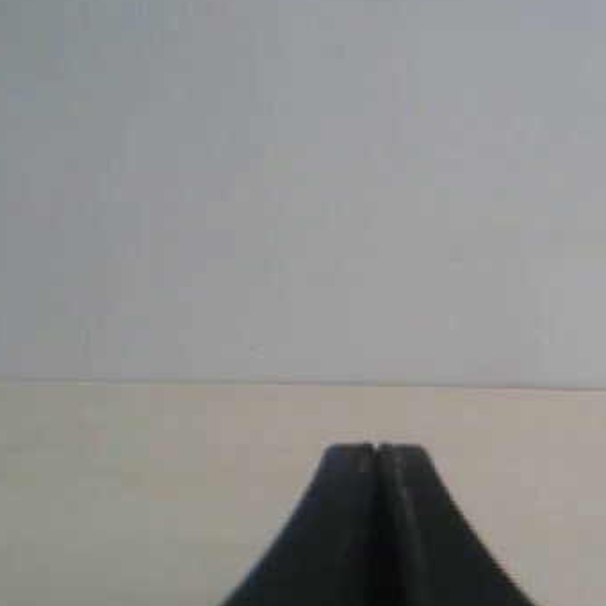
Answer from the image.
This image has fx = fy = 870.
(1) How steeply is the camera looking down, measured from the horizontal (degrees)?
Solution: 24 deg
